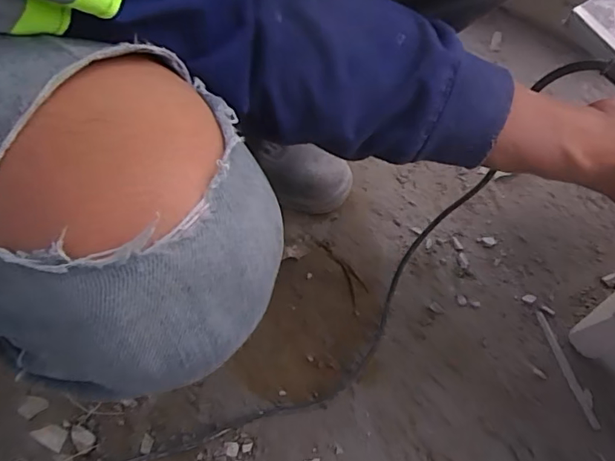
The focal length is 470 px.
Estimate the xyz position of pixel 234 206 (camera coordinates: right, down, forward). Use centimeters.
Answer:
(-2.6, -0.8, 17.8)

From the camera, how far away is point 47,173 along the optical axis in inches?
6.50

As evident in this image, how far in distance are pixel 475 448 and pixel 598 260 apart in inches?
11.82

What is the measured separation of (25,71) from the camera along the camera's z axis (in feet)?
0.594

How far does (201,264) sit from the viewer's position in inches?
6.64

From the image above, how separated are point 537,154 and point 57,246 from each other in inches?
10.09

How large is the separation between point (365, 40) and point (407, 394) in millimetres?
415

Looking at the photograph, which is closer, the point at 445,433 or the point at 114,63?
the point at 114,63

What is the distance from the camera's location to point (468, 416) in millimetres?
532

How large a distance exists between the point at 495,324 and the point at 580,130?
358mm

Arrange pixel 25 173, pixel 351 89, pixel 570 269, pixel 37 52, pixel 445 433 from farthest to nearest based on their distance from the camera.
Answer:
pixel 570 269
pixel 445 433
pixel 351 89
pixel 37 52
pixel 25 173

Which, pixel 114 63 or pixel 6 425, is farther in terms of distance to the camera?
pixel 6 425

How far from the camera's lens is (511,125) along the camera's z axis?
0.923ft

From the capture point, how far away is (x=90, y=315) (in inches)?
6.46

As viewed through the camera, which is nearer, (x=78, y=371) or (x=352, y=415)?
(x=78, y=371)

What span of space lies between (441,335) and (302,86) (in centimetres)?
40.3

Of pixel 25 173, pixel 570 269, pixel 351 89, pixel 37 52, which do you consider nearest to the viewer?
pixel 25 173

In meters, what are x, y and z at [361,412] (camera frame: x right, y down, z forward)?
(0.065, 0.214, 0.537)

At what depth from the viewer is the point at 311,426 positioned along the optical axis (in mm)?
526

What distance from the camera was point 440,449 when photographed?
517 millimetres

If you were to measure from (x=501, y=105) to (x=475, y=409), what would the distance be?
394mm

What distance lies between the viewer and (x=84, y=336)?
0.168 metres

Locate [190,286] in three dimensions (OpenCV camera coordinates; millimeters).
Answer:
(-41, 20, 169)
